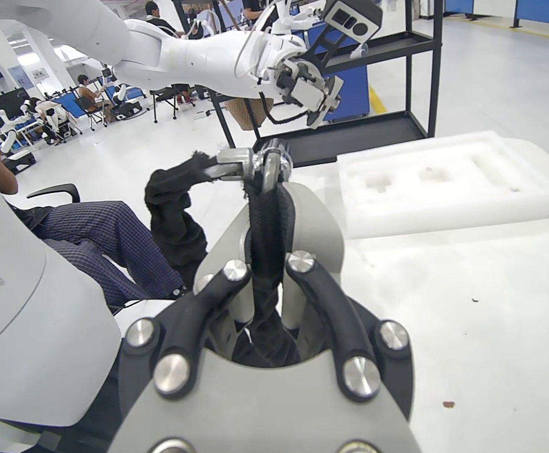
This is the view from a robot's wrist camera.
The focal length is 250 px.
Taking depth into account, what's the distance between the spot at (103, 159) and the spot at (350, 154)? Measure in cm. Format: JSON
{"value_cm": 345.8}
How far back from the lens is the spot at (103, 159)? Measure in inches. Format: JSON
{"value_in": 117.8}
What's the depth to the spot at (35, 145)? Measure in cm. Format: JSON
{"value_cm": 409.5}
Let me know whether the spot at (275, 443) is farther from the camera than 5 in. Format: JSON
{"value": false}
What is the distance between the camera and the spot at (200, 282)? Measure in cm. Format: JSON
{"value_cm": 8.4}
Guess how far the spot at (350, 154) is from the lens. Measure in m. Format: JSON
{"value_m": 0.505}
